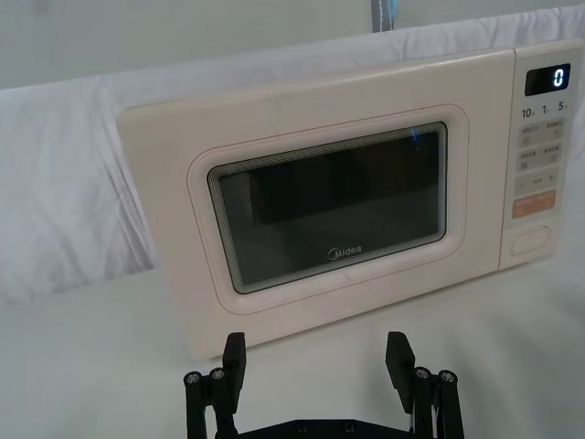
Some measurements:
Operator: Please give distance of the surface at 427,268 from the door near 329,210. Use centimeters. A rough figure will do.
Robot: 13cm
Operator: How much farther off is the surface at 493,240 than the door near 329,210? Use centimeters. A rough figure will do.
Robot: 6cm
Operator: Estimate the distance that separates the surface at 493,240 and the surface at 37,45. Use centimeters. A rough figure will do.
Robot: 88cm
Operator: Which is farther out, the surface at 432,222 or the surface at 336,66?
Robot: the surface at 336,66
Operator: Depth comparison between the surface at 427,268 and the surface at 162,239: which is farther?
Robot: the surface at 427,268
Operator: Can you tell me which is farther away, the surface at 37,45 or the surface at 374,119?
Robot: the surface at 37,45
